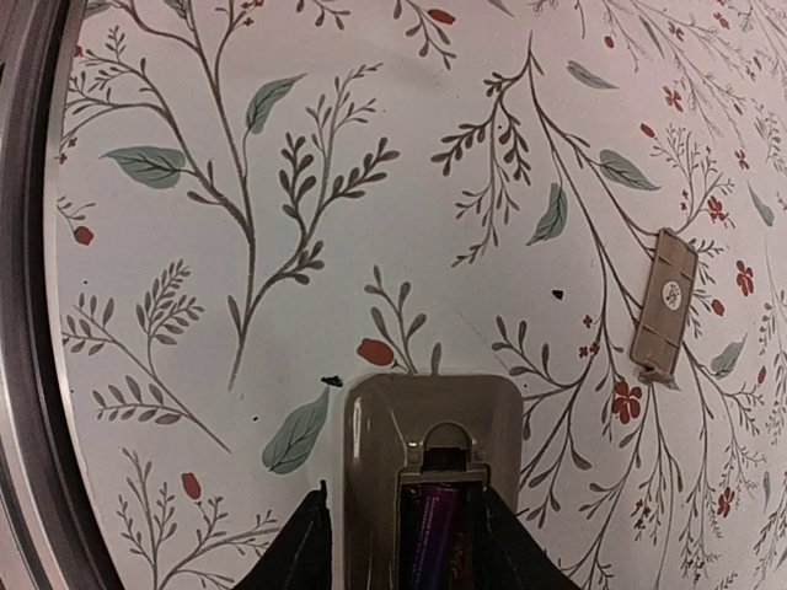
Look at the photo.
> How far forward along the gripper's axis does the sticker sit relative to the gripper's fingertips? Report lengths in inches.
It's 2.4 in.
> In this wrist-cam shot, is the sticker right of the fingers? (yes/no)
yes
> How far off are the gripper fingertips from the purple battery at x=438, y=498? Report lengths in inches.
About 0.4 in from the purple battery.
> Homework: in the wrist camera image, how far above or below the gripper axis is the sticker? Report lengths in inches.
Nudge it 1.0 in up.
